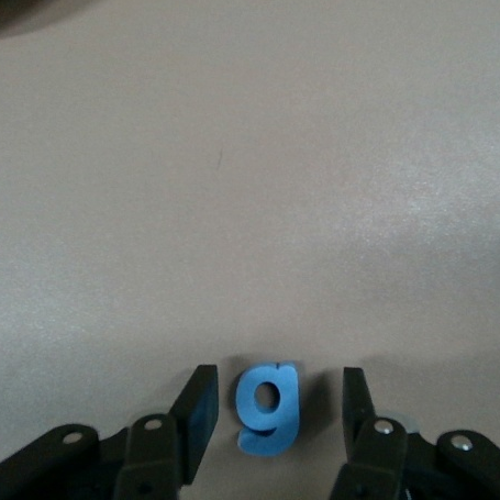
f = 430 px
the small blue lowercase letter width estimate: 2.4 cm
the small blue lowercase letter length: 3.4 cm
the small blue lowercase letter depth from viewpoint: 16.2 cm
